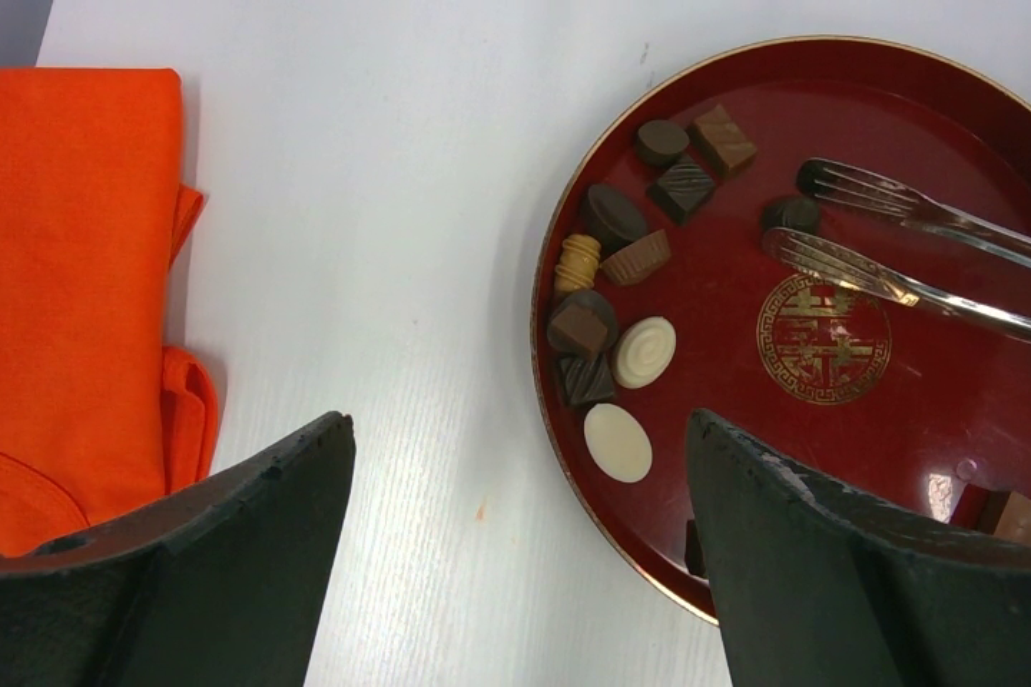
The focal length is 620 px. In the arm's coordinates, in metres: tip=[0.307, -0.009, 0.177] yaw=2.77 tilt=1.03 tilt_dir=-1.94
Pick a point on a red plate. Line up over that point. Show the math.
Red plate: pixel (922, 408)
Going straight down, the gripper lands at: (524, 431)
Error right in the picture ≈ 0.204 m
Error up in the picture ≈ 0.009 m
Picture right, in the arm's axes = (cos(yaw), sin(yaw)) = (cos(2.77), sin(2.77)) = (-0.932, 0.363)
Picture up, in the arm's axes = (-sin(yaw), cos(yaw)) = (-0.363, -0.932)
Move = error right * picture right + error up * picture up = 0.204 * (-0.932, 0.363) + 0.009 * (-0.363, -0.932) = (-0.193, 0.066) m
Goal = tip + move = (0.307, -0.009) + (-0.193, 0.066) = (0.114, 0.057) m
Length of the move = sqrt((-0.193)^2 + 0.066^2) = 0.204 m
Lined up before the move (within 0.02 m)? 0.204 >= 0.02, so no
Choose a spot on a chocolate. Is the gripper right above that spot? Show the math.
Chocolate: pixel (682, 189)
Going straight down, the gripper lands at: (524, 431)
Error right in the picture ≈ 0.081 m
Error up in the picture ≈ 0.120 m
Picture right, in the arm's axes = (cos(yaw), sin(yaw)) = (cos(2.77), sin(2.77)) = (-0.932, 0.363)
Picture up, in the arm's axes = (-sin(yaw), cos(yaw)) = (-0.363, -0.932)
Move = error right * picture right + error up * picture up = 0.081 * (-0.932, 0.363) + 0.120 * (-0.363, -0.932) = (-0.119, -0.082) m
Goal = tip + move = (0.307, -0.009) + (-0.119, -0.082) = (0.188, -0.091) m
Length of the move = sqrt((-0.119)^2 + (-0.082)^2) = 0.145 m
Lined up (within 0.02 m)? 0.145 >= 0.02, so no
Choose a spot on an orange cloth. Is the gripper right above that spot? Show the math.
Orange cloth: pixel (53, 213)
Going straight down, the gripper lands at: (524, 431)
Error right in the picture ≈ -0.232 m
Error up in the picture ≈ 0.109 m
Picture right, in the arm's axes = (cos(yaw), sin(yaw)) = (cos(2.77), sin(2.77)) = (-0.932, 0.363)
Picture up, in the arm's axes = (-sin(yaw), cos(yaw)) = (-0.363, -0.932)
Move = error right * picture right + error up * picture up = -0.232 * (-0.932, 0.363) + 0.109 * (-0.363, -0.932) = (0.177, -0.186) m
Goal = tip + move = (0.307, -0.009) + (0.177, -0.186) = (0.484, -0.195) m
Length of the move = sqrt(0.177^2 + (-0.186)^2) = 0.257 m
Lined up (within 0.02 m)? 0.257 >= 0.02, so no
